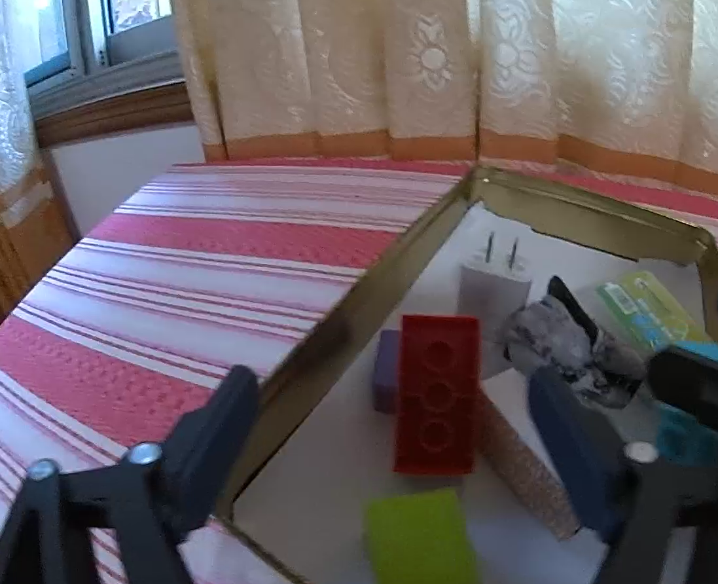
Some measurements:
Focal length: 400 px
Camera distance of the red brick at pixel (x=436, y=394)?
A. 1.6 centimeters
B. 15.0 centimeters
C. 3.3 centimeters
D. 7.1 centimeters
B
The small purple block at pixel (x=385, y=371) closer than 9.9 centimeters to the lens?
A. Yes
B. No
B
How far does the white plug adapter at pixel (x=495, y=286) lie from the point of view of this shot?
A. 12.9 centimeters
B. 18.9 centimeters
B
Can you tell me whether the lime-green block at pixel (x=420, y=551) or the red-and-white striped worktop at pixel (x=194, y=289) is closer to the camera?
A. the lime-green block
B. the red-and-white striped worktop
A
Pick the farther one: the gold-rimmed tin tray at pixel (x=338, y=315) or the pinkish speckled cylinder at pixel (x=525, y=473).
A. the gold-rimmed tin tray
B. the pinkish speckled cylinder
A
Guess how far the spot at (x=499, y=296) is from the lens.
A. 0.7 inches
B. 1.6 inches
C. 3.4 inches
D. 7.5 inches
D
